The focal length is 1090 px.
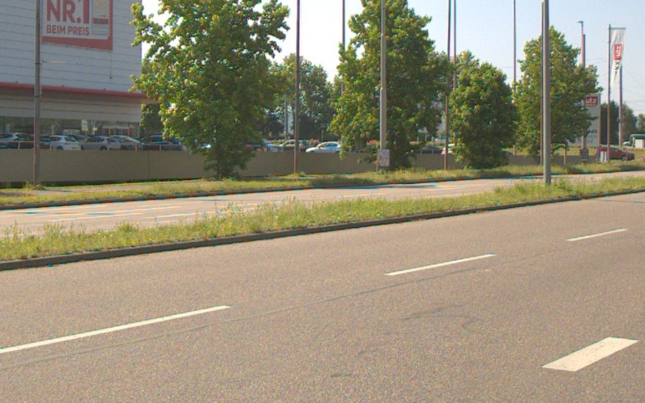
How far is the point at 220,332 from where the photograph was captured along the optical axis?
29.8 feet

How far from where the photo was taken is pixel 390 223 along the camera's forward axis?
784 inches

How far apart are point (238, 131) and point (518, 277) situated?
3564 cm

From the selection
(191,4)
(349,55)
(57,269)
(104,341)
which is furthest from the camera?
(349,55)

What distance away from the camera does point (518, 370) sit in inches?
301

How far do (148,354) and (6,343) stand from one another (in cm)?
117

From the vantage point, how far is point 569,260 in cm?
1474

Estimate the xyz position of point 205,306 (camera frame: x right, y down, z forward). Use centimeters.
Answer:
(-109, 93, 1020)

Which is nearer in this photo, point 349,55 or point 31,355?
point 31,355

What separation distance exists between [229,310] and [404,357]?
244 cm

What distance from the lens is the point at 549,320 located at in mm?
9778

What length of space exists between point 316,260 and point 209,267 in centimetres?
163

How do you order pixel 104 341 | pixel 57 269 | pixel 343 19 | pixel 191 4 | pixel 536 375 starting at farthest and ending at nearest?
pixel 343 19
pixel 191 4
pixel 57 269
pixel 104 341
pixel 536 375

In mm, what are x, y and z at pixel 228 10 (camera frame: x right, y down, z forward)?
(-4085, -7887, 46822)

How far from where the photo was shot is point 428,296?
11133mm

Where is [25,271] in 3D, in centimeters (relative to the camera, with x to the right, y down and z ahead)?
(-341, 77, 1246)

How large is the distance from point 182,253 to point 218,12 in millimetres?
32553

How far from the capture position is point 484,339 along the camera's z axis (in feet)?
29.1

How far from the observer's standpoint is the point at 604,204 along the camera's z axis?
26.6 metres

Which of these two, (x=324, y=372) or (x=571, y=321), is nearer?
(x=324, y=372)

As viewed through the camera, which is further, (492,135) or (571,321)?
(492,135)

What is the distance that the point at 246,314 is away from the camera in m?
9.79

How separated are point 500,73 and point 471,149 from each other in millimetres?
5125
